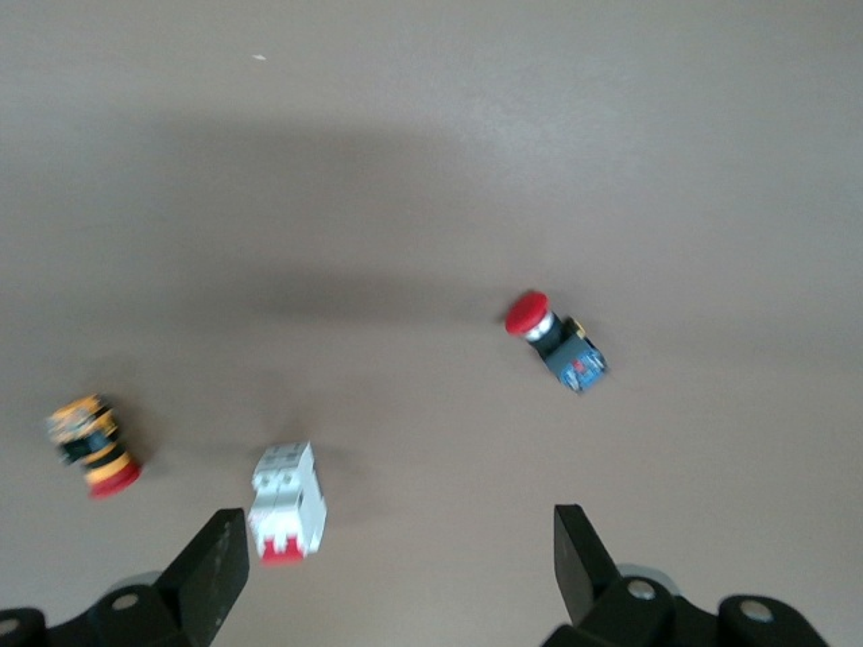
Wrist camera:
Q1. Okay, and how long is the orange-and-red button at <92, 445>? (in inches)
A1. Approximately 3.1in.

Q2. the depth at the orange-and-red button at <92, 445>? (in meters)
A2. The camera is 0.399m from the orange-and-red button at <92, 445>.

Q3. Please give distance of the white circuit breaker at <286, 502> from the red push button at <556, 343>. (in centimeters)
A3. Close to 23.1cm.

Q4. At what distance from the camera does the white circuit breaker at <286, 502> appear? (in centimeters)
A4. That's 38.6cm.

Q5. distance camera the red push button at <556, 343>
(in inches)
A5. I'd estimate 14.9in.

